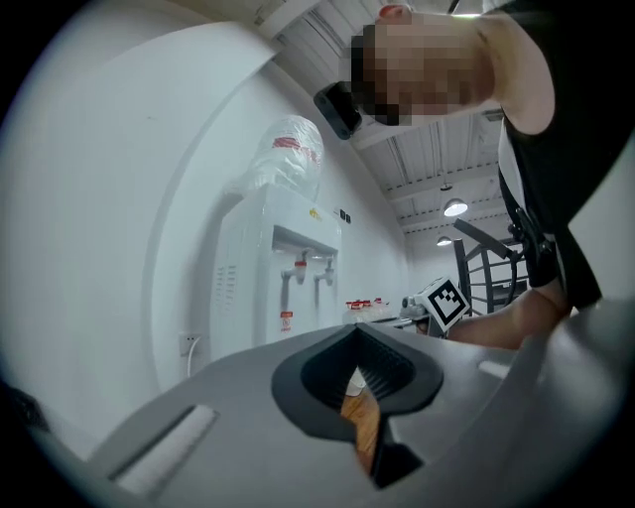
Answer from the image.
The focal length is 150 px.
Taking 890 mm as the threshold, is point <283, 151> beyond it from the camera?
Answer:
No
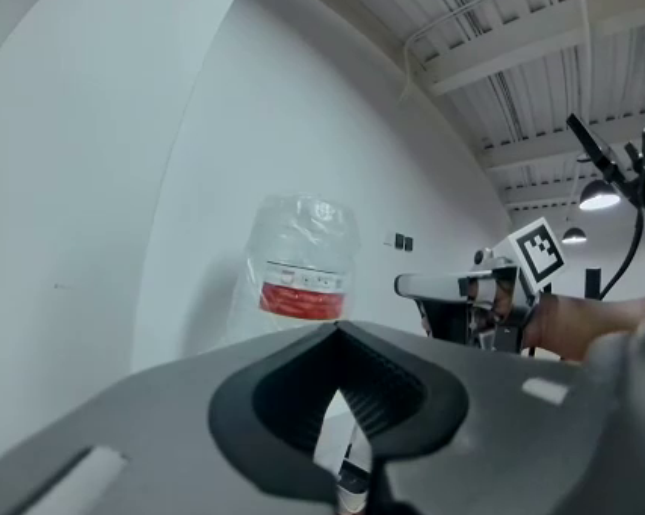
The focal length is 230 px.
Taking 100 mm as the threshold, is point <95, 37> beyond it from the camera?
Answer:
Yes
